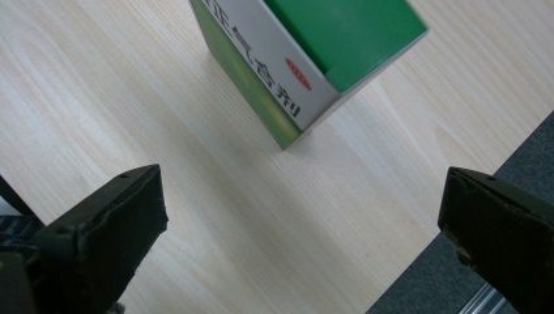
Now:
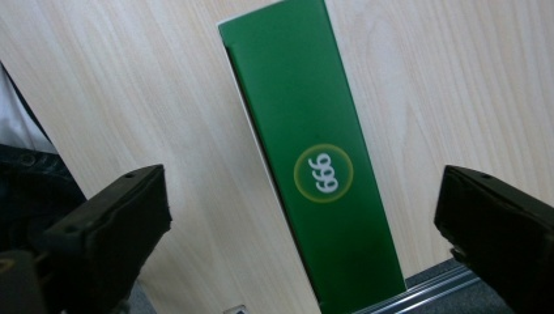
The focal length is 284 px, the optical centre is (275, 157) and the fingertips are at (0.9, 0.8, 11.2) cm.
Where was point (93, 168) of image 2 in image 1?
[56, 193]
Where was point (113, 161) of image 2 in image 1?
[78, 180]
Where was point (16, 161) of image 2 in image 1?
out of view
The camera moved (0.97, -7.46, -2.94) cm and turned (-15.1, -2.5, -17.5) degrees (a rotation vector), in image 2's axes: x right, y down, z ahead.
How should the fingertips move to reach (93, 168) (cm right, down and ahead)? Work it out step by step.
In image 1: (56, 193)
Lens distortion: small
With the camera's turn undone = (56, 193) rotated by (15.1, 2.5, 17.5) degrees = (79, 53)
Shift in y = 53 − 168 = -115 px
Pixels from centre = 53 − 157 = -104 px
Depth = (focal length × move down − pixels from centre × move ahead) ÷ shift = (284 × (-7.46) − (-104) × (-2.94)) ÷ (-115) = (-2118.64 − 305.76) ÷ (-115) = -2424.4 ÷ (-115) = 21.1 cm
Right of the camera ≈ -13.7 cm
Down from the camera ≈ 0.8 cm
Offset = (right, down, depth) − fingertips = (-13.7, 0.8, 21.1) − (0.9, 0.8, 11.2) = (-14.6, 0.0, 9.9) cm
Is that point where the fingertips would close? no
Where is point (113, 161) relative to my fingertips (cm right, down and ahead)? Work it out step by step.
In image 1: (78, 180)
Lens distortion: small
With the camera's turn undone = (78, 180) rotated by (15.1, 2.5, 17.5) degrees = (102, 46)
Shift in y = 46 − 161 = -115 px
Pixels from centre = 46 − 157 = -111 px
Depth = (focal length × move down − pixels from centre × move ahead) ÷ shift = (284 × (-7.46) − (-111) × (-2.94)) ÷ (-115) = (-2118.64 − 326.34) ÷ (-115) = -2444.98 ÷ (-115) = 21.3 cm
Right of the camera ≈ -12.3 cm
Down from the camera ≈ 0.3 cm
Offset = (right, down, depth) − fingertips = (-12.3, 0.3, 21.3) − (0.9, 0.8, 11.2) = (-13.2, -0.5, 10.1) cm
Is that point where the fingertips would close? no
